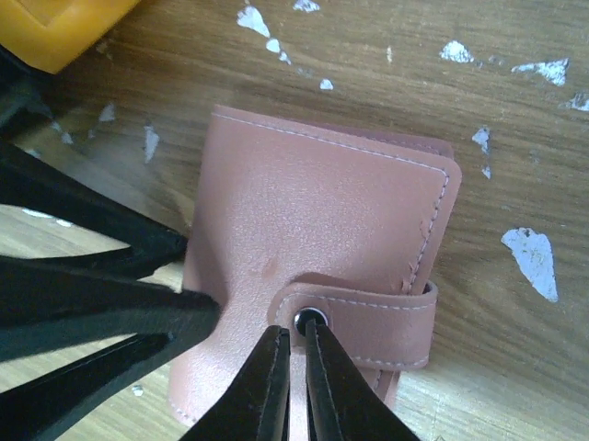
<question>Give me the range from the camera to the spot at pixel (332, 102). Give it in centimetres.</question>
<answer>~11.6 cm</answer>
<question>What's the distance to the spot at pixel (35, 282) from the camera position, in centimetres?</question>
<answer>~6.8 cm</answer>
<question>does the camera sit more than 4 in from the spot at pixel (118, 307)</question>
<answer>No</answer>
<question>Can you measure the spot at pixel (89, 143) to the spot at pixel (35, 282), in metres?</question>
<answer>~0.101 m</answer>
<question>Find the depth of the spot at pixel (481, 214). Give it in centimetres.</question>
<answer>~10.4 cm</answer>
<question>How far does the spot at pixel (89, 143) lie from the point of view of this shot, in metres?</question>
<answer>~0.150 m</answer>
